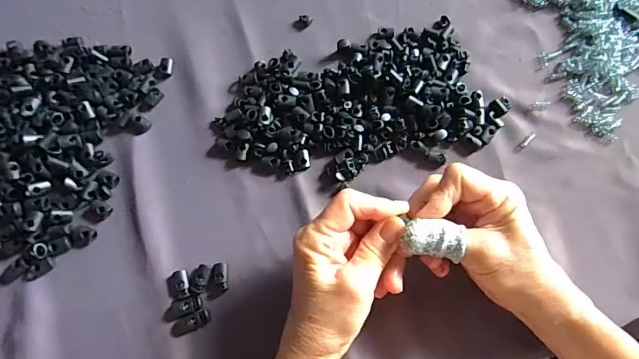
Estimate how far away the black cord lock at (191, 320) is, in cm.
31.0
